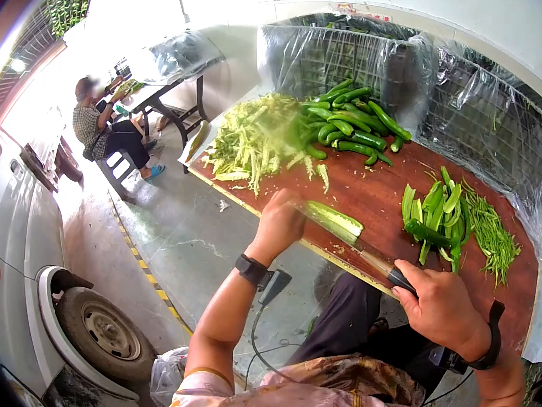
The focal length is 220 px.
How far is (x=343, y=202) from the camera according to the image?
1.394ft

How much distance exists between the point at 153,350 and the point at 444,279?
1333 mm

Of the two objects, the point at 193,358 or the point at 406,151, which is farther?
the point at 406,151

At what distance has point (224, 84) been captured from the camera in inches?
59.21

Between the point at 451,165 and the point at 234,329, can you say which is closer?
the point at 234,329

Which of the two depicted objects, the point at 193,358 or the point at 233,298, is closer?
the point at 193,358

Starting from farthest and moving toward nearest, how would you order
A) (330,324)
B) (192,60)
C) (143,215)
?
1. (143,215)
2. (192,60)
3. (330,324)

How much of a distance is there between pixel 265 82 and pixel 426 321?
0.737 metres

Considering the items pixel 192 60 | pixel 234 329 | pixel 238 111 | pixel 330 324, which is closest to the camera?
pixel 234 329

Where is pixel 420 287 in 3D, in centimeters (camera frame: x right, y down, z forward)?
(15.6, 8.8, 17.7)

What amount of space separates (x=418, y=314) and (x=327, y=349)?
272 mm

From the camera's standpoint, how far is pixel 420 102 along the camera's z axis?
422 mm

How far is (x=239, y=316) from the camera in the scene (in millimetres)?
322

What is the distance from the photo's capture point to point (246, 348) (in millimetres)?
876

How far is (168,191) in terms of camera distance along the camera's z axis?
1.563 meters

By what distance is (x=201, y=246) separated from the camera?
1266mm

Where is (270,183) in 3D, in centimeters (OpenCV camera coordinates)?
(-0.1, -4.3, 48.0)

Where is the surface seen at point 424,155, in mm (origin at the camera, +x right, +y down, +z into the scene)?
(388, -130, 449)

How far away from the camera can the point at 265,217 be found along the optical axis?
37.7 cm

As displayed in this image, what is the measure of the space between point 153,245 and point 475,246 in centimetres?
160.6

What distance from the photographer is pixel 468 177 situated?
387 millimetres

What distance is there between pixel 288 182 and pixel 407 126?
389 mm

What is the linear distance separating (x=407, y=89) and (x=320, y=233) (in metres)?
0.428
